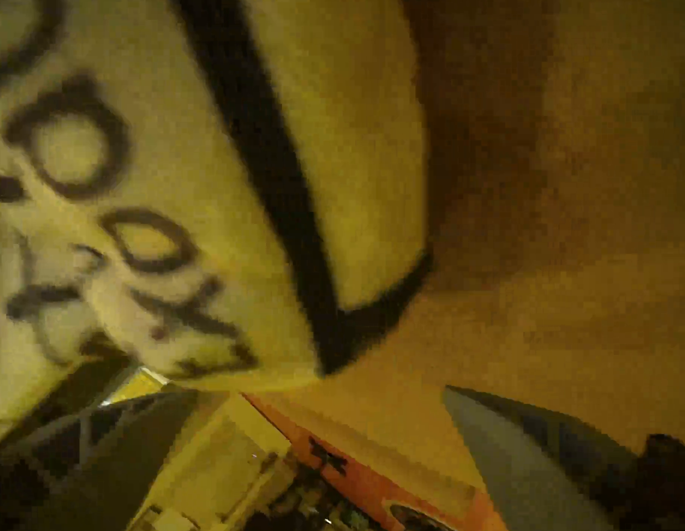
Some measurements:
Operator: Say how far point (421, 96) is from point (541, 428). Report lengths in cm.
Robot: Just about 8.6 centimeters.
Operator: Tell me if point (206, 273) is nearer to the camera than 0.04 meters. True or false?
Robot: False
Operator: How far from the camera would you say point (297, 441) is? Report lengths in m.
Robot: 3.223 meters.
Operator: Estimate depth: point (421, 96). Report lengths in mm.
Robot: Somewhere near 96 millimeters.
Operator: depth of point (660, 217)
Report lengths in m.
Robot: Approximately 0.084 meters.
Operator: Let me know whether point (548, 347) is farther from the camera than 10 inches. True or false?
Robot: False
